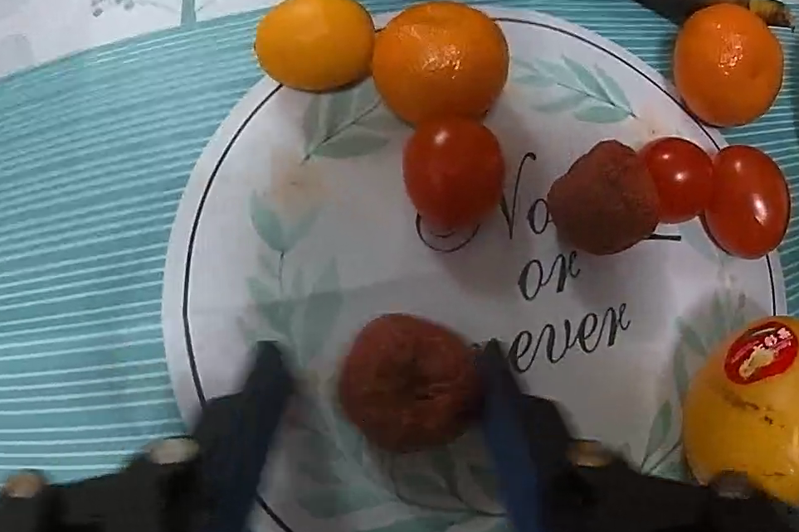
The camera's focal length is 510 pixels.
1. What width must the gripper clear to close on the shrivelled red-brown fruit located at (410, 385)?
[1] 3.2 cm [2] 4.8 cm
[1]
2. Quick one: depth of the shrivelled red-brown fruit located at (410, 385)?
[1] 18.1 cm [2] 5.9 cm [3] 10.4 cm [4] 31.5 cm
[3]
